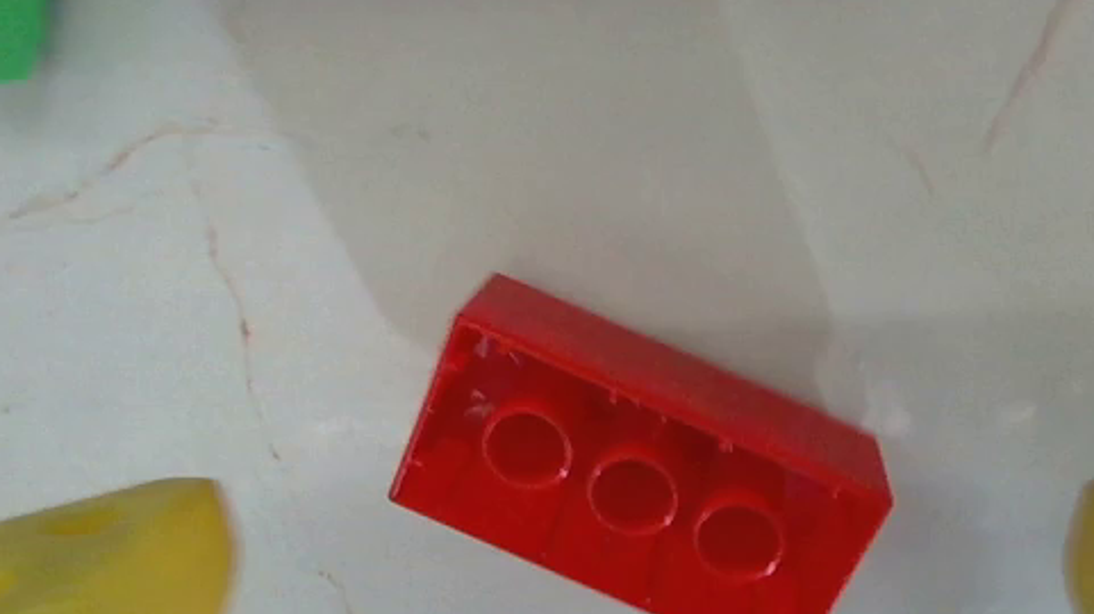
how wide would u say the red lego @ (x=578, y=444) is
3.7 centimeters or so.

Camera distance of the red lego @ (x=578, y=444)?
That's 13.1 centimeters.

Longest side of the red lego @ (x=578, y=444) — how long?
It's about 6.5 centimeters long.

